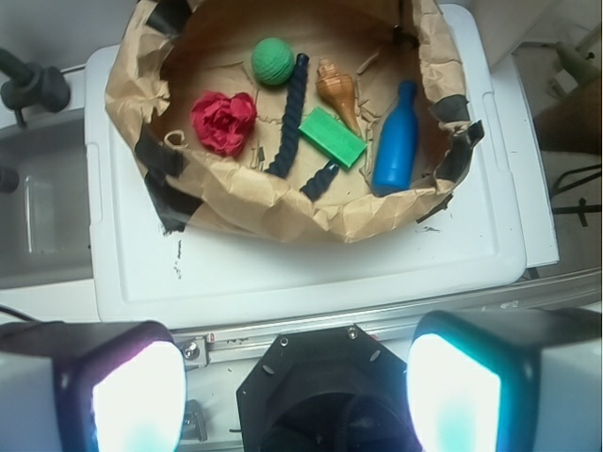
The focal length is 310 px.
What's the depth of the green ball in this frame? Give it in centimetres.
27.7
What is the true 3D distance from the red fabric flower at 222,120 to point 414,63? Give it in centimetres.
18.7
